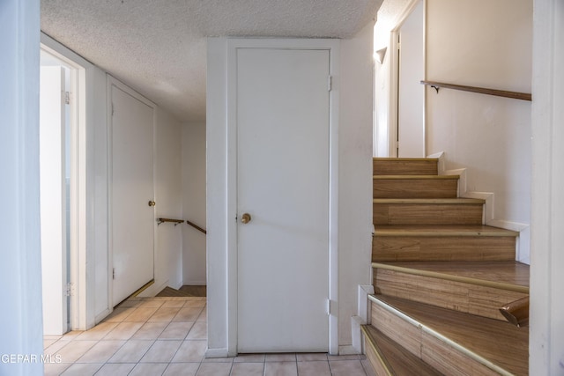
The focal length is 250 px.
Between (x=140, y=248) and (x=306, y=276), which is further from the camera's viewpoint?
(x=140, y=248)

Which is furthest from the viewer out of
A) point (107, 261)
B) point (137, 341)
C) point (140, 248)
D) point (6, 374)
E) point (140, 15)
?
point (140, 248)

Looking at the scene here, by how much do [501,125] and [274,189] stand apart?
1635 millimetres

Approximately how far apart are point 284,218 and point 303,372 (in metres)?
0.92

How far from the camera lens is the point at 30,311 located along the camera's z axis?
477mm

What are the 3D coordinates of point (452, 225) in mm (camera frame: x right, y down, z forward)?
(1247, 277, 1805)

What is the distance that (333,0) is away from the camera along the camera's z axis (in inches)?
51.9

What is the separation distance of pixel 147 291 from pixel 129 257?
0.56 meters

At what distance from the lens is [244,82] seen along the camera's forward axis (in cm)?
163

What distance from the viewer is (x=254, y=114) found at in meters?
1.63

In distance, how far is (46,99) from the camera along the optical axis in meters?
1.85

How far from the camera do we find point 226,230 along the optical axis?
1640 mm

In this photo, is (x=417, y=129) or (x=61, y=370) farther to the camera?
(x=417, y=129)

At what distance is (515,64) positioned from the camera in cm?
159

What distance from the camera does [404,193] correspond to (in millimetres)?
2086

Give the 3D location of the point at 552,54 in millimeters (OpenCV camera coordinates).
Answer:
(543, -269, 496)

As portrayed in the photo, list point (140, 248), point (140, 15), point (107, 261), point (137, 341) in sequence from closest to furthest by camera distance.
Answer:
point (140, 15), point (137, 341), point (107, 261), point (140, 248)

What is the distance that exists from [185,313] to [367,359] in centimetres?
156

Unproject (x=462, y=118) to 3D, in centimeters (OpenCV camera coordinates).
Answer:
(153, -59, 209)

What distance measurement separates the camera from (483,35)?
1841mm

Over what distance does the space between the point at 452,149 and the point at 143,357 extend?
293 centimetres

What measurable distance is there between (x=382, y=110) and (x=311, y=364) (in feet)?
11.0

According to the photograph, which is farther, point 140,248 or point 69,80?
point 140,248
